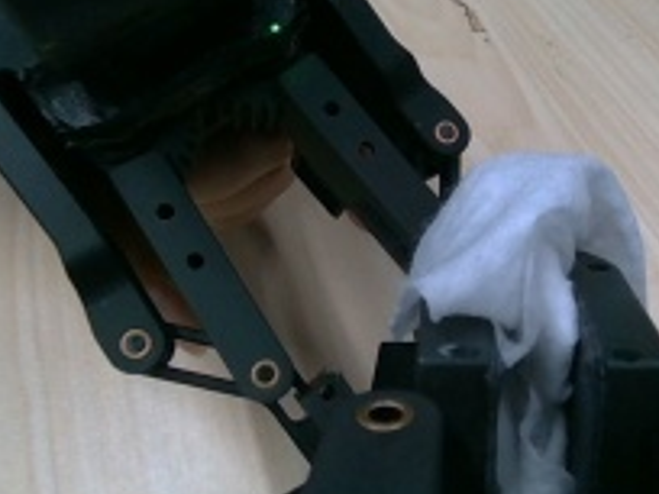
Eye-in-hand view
Say how far pixel 143,479 is from the wipe seen at 521,253.
Options: 9 cm | 6 cm | 4 cm | 14 cm
Answer: 14 cm
Checking: how far is the wipe seen at 521,253 from my camera right now?
Options: 5 cm | 3 cm | 8 cm | 1 cm
Answer: 8 cm
Work out which of pixel 356,427 and pixel 457,247 is closer to the camera.
Options: pixel 457,247 | pixel 356,427
Answer: pixel 356,427
What's the camera depth reading for pixel 146,101?
Options: 22 cm | 13 cm
Answer: 13 cm
